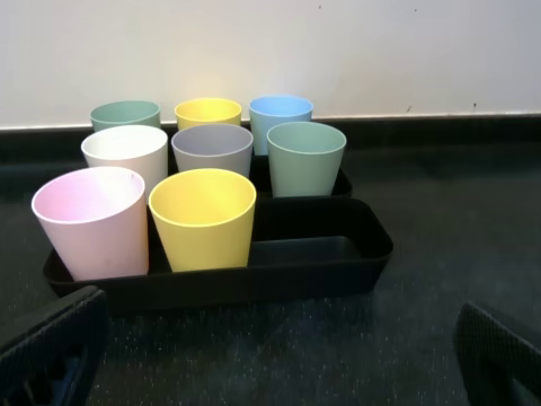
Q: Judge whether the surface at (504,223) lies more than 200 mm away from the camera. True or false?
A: True.
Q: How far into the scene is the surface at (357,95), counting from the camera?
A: Around 499 mm.
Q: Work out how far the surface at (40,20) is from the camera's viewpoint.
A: Around 414 mm.
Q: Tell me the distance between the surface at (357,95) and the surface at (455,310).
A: Around 313 mm.
